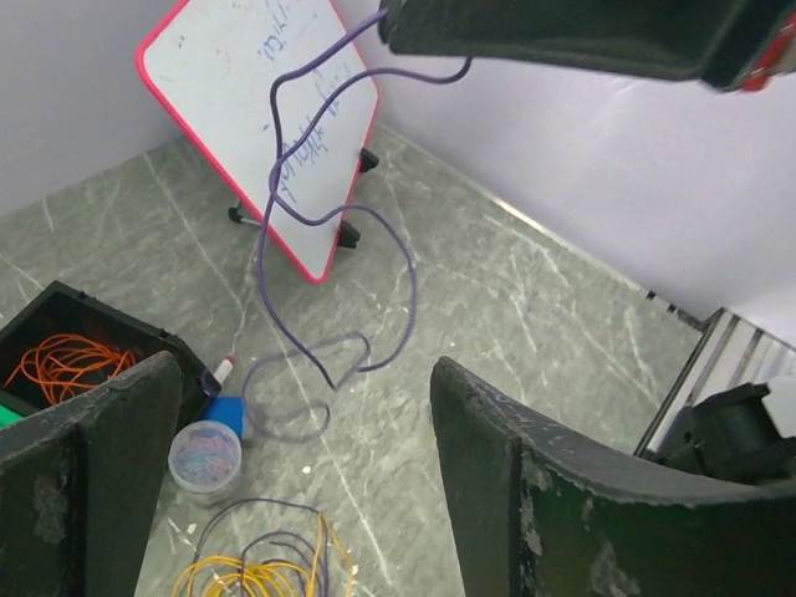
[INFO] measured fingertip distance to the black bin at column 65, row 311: 434 mm
